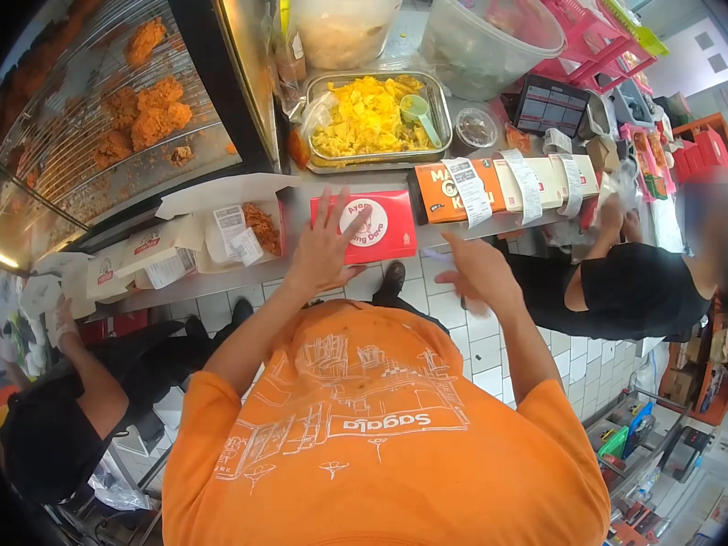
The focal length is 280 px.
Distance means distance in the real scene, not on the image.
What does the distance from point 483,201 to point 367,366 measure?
1.226 ft

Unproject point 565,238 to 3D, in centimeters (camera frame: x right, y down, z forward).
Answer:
(85.0, -14.1, 95.6)

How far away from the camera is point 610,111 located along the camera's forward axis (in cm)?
51.7

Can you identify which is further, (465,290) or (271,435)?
(465,290)

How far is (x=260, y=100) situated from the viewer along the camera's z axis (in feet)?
1.218

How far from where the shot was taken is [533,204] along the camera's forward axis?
50.2cm

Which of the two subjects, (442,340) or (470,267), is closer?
(470,267)

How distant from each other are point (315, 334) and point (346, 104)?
1.460 ft

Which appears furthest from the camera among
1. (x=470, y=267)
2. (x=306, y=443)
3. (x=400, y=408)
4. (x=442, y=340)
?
(x=442, y=340)

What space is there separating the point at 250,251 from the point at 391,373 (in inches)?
12.46

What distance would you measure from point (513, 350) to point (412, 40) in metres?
0.739

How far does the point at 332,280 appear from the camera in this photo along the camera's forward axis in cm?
47.0

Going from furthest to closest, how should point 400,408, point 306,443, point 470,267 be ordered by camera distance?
point 470,267
point 400,408
point 306,443

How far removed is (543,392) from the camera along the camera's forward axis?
0.955 ft

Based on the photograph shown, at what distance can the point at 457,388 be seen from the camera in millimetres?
323

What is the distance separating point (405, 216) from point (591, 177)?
21.12 inches

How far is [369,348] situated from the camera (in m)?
0.372

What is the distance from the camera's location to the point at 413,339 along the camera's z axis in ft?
1.357

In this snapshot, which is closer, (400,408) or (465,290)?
(400,408)

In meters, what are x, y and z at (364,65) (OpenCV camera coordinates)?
(-0.007, -0.470, 0.507)

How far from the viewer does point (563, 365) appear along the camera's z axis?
1.493m

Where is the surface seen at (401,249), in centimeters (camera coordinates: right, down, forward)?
(6.4, -4.1, 47.6)

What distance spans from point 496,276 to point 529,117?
1.628 ft
